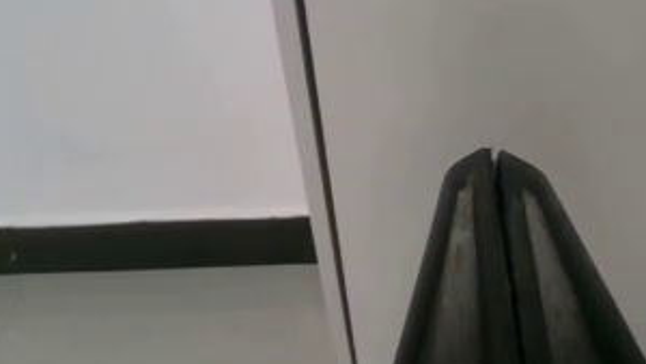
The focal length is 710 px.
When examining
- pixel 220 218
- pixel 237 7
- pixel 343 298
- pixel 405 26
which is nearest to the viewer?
pixel 405 26

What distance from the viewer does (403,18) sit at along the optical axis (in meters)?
0.256

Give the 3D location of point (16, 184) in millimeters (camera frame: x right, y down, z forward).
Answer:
(-280, 3, 709)

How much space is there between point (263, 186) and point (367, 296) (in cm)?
33.5

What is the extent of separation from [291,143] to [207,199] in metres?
0.112

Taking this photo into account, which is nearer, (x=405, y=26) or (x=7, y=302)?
(x=405, y=26)

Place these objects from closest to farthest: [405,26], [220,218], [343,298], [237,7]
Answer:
[405,26]
[343,298]
[237,7]
[220,218]

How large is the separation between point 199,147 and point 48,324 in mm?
242

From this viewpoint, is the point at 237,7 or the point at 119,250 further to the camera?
the point at 119,250

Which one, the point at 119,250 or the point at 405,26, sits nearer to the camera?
the point at 405,26

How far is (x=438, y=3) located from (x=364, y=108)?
0.177 ft

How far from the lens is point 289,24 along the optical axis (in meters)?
0.258

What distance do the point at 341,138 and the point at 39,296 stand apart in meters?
0.564

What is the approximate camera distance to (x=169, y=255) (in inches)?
29.54

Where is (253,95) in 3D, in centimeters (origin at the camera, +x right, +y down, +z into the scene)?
(-5.6, -7.3, 61.7)

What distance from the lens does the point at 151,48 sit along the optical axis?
593 mm

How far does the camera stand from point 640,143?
296 millimetres

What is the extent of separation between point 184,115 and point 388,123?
14.85 inches

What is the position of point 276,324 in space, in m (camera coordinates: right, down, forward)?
(-0.043, 0.138, 0.701)

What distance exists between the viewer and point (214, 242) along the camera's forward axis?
73.5cm

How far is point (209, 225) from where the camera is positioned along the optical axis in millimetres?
721

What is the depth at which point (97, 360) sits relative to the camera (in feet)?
2.295

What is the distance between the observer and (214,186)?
0.695m
